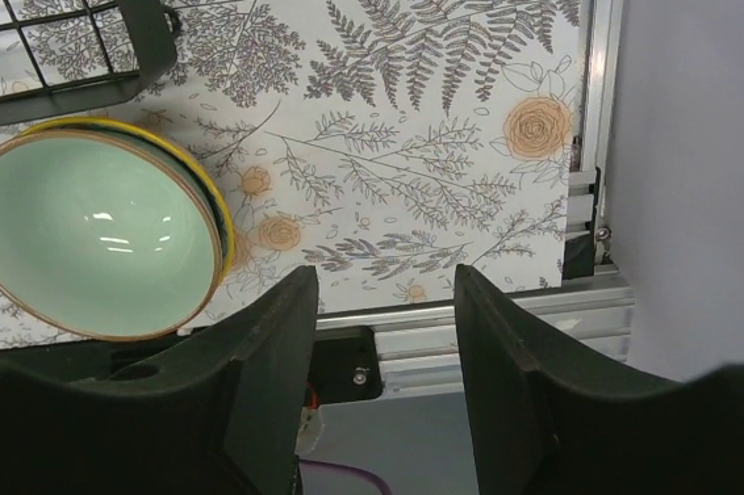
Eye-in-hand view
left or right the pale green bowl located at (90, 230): Left
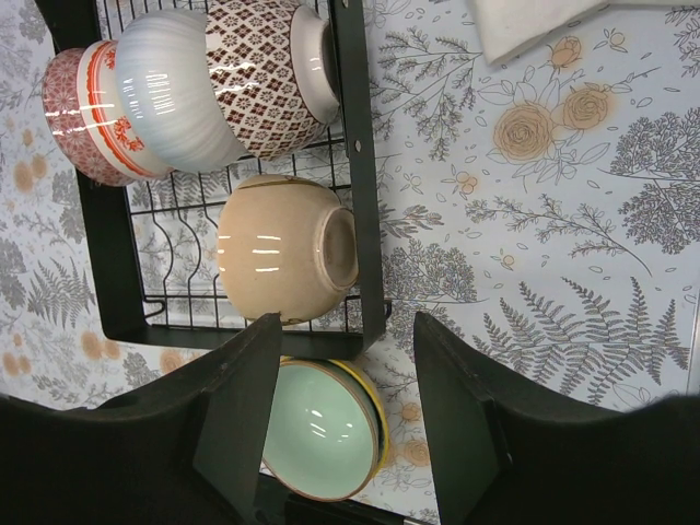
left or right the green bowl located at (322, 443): Left
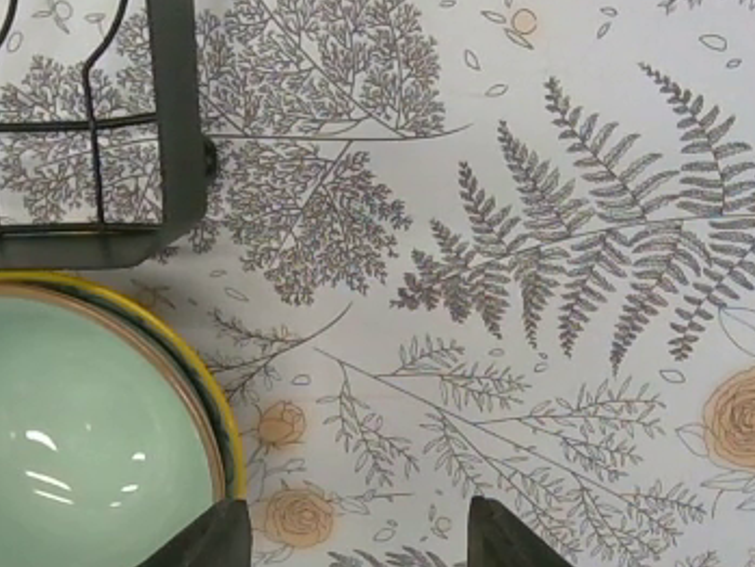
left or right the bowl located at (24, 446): Left
